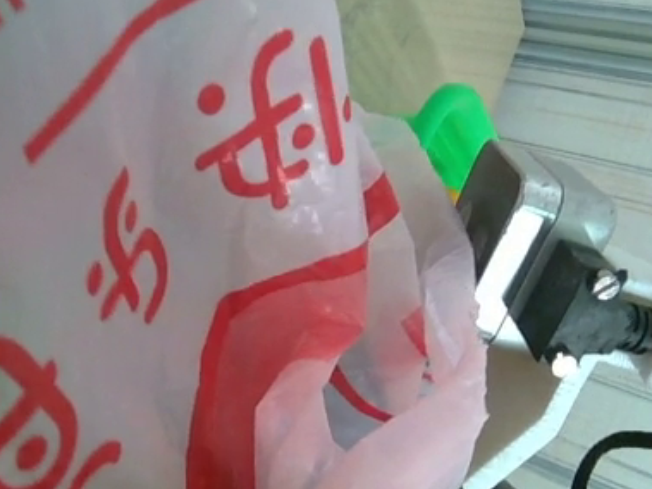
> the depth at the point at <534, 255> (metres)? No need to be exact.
0.15
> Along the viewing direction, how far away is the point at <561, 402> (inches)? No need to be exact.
6
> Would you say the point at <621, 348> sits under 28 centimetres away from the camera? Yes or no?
Yes
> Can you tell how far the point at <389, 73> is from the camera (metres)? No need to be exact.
0.52
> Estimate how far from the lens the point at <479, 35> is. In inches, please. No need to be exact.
27
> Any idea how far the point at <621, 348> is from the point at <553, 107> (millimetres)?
745
